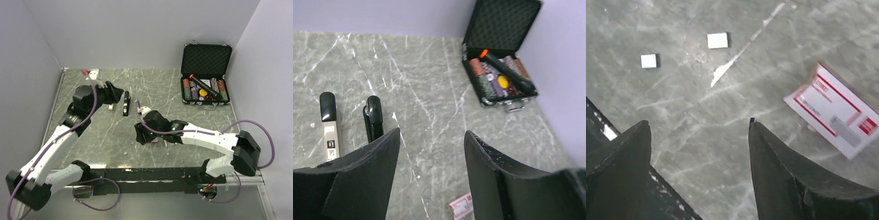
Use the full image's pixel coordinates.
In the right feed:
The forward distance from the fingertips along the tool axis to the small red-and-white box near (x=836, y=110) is 5.5 cm.
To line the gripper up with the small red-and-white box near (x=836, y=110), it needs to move 9.9 cm to the right.
